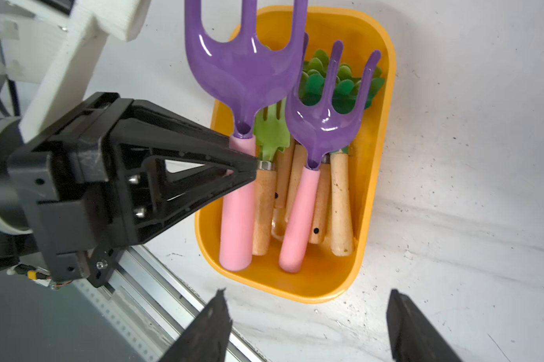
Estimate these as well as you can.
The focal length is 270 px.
For alignment with the pink handle located at (300, 220), what lateral step should the arm take?
Should be 1.2 centimeters left.
So how far away from us is the pink handle located at (300, 220) in this picture?
Maybe 25.2 centimeters.
